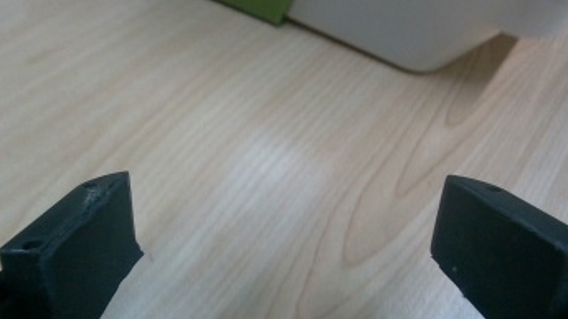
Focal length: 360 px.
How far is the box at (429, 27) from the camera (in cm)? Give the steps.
Physical size ≈ 11.7 cm
Edges: (309, 27), (560, 27)
Size in the image = 560 − 309 = 251 px
Distance = focal length × physical size / size in the image = 360 × 11.7 / 251 = 16.8 cm
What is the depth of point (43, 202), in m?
0.163
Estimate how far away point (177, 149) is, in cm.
17.4
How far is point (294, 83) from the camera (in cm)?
19.4
